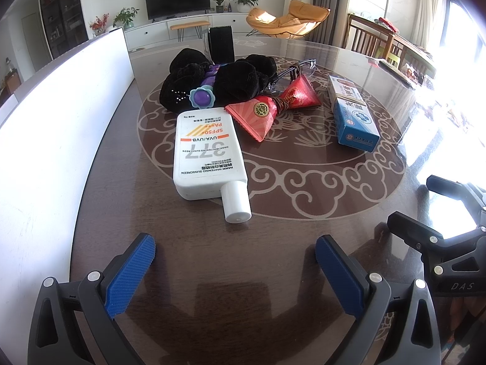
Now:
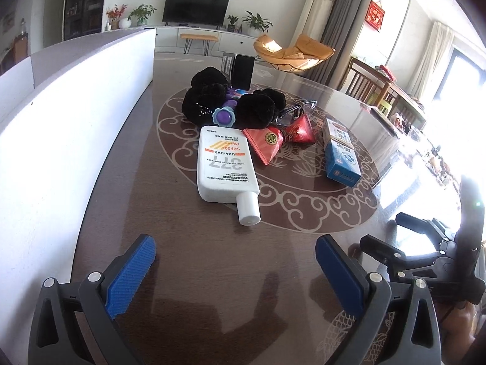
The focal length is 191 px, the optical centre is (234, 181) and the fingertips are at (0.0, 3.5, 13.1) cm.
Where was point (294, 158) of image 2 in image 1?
[296, 127]
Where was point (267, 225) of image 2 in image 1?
[265, 218]
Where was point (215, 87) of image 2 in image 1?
[189, 68]
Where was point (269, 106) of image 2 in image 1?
[249, 73]
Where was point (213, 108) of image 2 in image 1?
[190, 91]
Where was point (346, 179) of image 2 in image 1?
[362, 143]
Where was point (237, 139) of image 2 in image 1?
[220, 119]
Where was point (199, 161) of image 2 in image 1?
[175, 154]
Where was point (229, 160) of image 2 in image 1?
[209, 146]
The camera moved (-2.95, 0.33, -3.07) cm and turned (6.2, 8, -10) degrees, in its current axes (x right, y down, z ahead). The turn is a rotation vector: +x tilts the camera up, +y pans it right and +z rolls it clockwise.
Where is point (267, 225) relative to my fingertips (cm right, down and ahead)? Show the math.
Match in image 1: (265, 218)
Lens distortion: small
Corrected for the turn = (265, 218) rotated by (-6.2, -8, 10) degrees = (230, 242)
Shift in x = 230 − 267 = -37 px
Pixels from centre = 230 − 234 = -4 px
Depth = (focal length × move right − pixels from centre × move ahead) ÷ shift = (191 × (-2.95) − (-4) × (-3.07)) ÷ (-37) = (-563.45 − 12.28) ÷ (-37) = -575.73 ÷ (-37) = 15.6 cm
Right of the camera = (x − centre x) × depth ÷ focal length = (267 − 234) × 15.6 ÷ 191 = 2.7 cm
Down from the camera = (y − centre y) × depth ÷ focal length = (225 − 181) × 15.6 ÷ 191 = 3.6 cm
Offset = (right, down, depth) − fingertips = (2.7, 3.6, 15.6) − (0.0, 3.5, 13.1) = (2.7, 0.1, 2.5) cm
Is that point where the fingertips would close? no
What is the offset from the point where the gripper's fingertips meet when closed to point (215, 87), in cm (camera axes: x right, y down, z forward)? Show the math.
Match in image 1: (189, 68)
Lens distortion: noticeable, but triangulation still works here
Corrected for the turn = (189, 68) rotated by (-6.2, -8, 10) degrees = (182, 83)
Shift in x = 182 − 215 = -33 px
Pixels from centre = 182 − 234 = -52 px
Depth = (focal length × move right − pixels from centre × move ahead) ÷ shift = (191 × (-2.95) − (-52) × (-3.07)) ÷ (-33) = (-563.45 − 159.64) ÷ (-33) = -723.09 ÷ (-33) = 21.9 cm
Right of the camera ≈ -2.3 cm
Down from the camera ≈ -11.7 cm
Offset = (right, down, depth) − fingertips = (-2.3, -11.7, 21.9) − (0.0, 3.5, 13.1) = (-2.3, -15.2, 8.8) cm
Is that point where the fingertips would close? no
